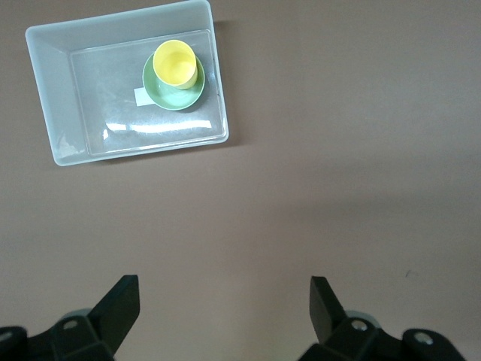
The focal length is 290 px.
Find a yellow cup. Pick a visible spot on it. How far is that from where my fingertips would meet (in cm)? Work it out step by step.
Where the fingertips would meet: pixel (224, 293), depth ≈ 16.4 cm
Yellow cup: pixel (174, 58), depth ≈ 53.3 cm
Ahead = object depth − fingertip depth = 53.3 − 16.4 = 36.9 cm
Right of the fingertips ≈ -11.5 cm
Down from the fingertips ≈ -29.3 cm
Total distance = √(ahead² + right² + down²) = √(36.9² + (-11.5)² + (-29.3)²) = 48.5 cm
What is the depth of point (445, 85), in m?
0.59
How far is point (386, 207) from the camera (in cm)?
62.3
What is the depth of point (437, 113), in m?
0.60
